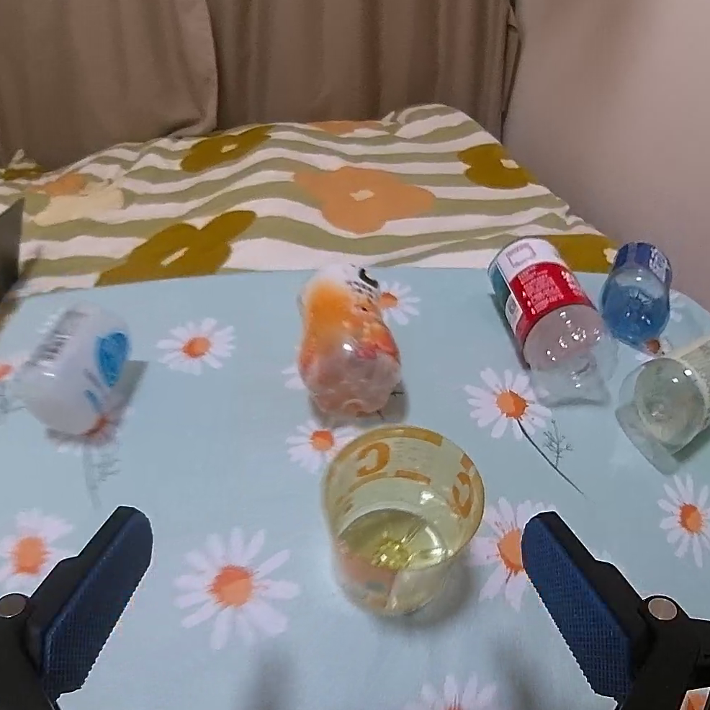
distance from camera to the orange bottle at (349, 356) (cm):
24
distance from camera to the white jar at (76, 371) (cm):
24
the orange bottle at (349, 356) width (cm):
6
